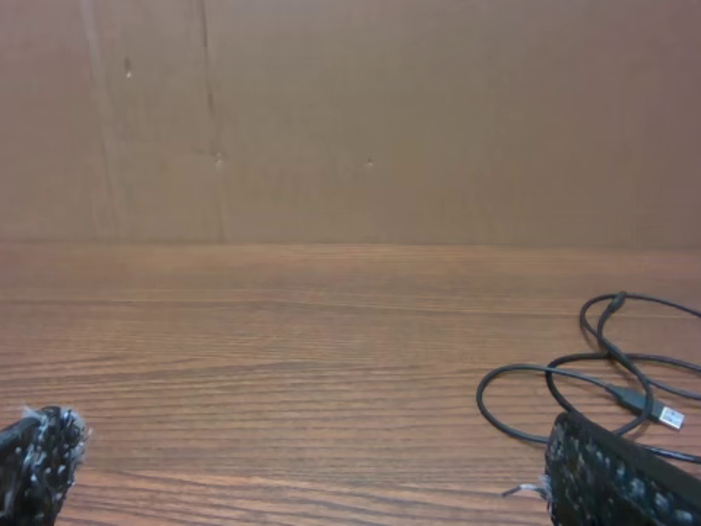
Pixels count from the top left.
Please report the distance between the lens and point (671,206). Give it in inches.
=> 23.9in.
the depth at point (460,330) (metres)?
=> 0.453m.
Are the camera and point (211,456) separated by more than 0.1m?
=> Yes.
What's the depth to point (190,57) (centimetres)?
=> 54.6cm.
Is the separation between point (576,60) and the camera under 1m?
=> Yes.
